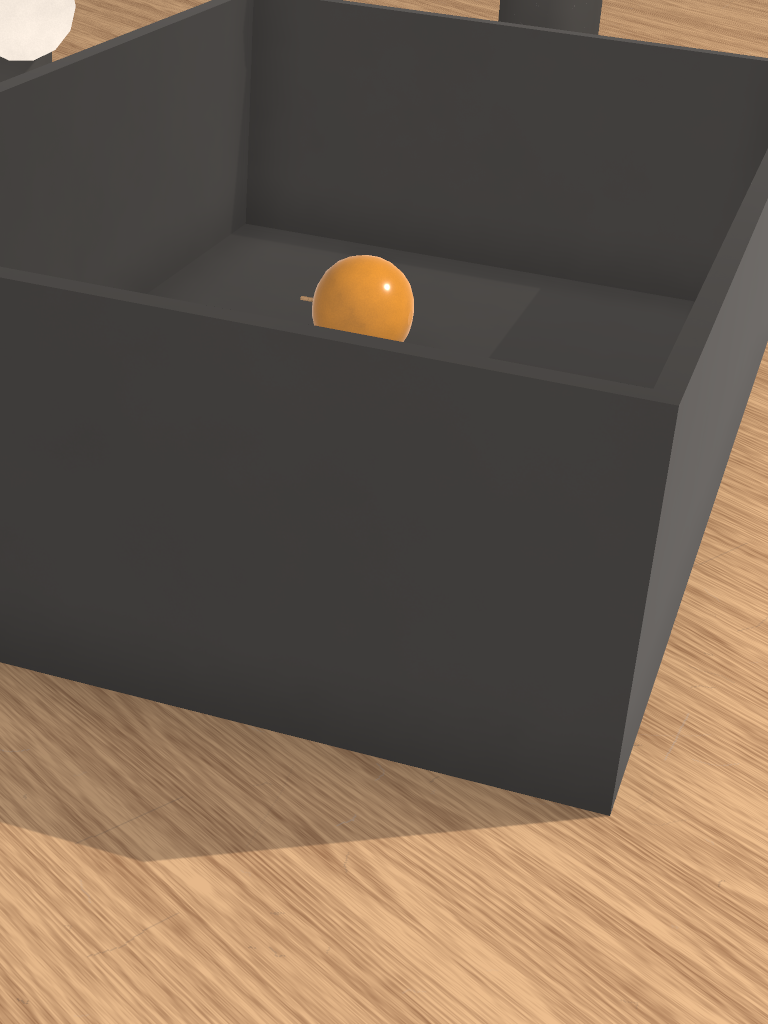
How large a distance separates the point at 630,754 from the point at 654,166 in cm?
56.3

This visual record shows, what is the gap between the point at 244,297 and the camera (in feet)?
3.564

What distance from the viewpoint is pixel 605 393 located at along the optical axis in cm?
55.5

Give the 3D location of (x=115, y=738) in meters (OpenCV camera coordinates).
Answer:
(-0.105, 0.089, 0.648)

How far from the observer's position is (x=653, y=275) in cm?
114.5

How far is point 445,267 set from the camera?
116.9 cm

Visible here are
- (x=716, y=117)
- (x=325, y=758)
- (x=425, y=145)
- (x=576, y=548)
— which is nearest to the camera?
(x=576, y=548)

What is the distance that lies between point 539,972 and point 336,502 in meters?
0.180

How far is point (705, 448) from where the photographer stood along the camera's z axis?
71.9 centimetres

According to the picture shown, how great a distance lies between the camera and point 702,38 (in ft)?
6.551

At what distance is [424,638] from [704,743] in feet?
0.447

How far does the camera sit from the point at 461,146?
45.21 inches

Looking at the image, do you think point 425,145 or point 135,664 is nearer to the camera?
point 135,664

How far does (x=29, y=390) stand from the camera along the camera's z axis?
0.628 meters

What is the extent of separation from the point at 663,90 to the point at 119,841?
2.274 ft

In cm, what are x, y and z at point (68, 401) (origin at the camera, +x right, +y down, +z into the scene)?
(-11.9, -4.2, 62.4)

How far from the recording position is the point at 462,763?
63.8 centimetres

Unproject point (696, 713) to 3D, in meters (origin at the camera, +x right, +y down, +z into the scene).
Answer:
(0.131, 0.084, 0.694)

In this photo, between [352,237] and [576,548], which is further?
[352,237]

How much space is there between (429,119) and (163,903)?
2.352 feet

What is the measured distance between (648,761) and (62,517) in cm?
25.1

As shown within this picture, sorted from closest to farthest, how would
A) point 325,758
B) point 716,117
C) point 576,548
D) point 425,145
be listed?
point 576,548 < point 325,758 < point 716,117 < point 425,145
